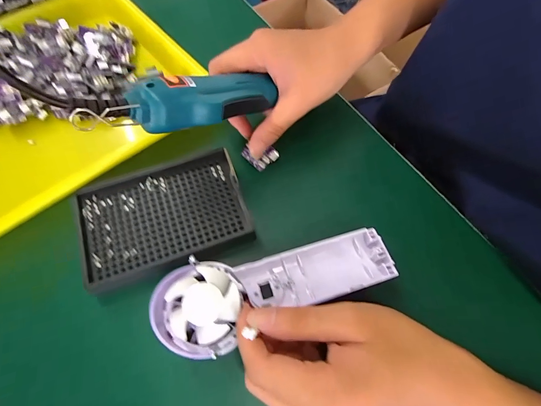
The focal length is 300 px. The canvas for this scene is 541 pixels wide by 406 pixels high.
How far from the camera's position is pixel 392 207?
339 mm

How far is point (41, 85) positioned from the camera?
31.4cm

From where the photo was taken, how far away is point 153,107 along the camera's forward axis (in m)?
0.197

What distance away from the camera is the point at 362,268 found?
245 mm

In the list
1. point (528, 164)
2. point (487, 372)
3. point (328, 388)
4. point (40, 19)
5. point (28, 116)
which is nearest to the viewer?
point (328, 388)

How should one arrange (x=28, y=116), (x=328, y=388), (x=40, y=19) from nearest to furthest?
(x=328, y=388) < (x=28, y=116) < (x=40, y=19)

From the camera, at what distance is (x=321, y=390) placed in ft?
0.518

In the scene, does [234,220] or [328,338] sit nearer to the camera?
[328,338]

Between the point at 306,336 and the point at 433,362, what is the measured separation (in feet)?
0.250

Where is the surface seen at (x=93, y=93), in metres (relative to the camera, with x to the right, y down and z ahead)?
(-0.183, -0.113, 0.314)

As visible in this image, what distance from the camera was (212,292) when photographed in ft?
0.670

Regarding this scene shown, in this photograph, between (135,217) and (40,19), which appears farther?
(40,19)

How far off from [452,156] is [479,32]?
0.377ft

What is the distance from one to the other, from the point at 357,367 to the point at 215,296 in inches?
3.80

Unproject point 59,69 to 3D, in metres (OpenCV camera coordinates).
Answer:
(-0.222, -0.140, 0.318)

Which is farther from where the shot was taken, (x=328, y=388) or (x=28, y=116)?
(x=28, y=116)

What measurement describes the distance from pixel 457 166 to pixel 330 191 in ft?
0.429

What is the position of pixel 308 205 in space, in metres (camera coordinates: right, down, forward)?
(0.044, 0.002, 0.346)

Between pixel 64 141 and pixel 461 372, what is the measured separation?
39.0 cm

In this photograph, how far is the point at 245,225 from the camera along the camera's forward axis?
0.859 feet

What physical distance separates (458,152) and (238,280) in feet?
0.812

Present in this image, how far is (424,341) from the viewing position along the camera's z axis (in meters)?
0.188

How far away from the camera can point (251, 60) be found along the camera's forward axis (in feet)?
0.821
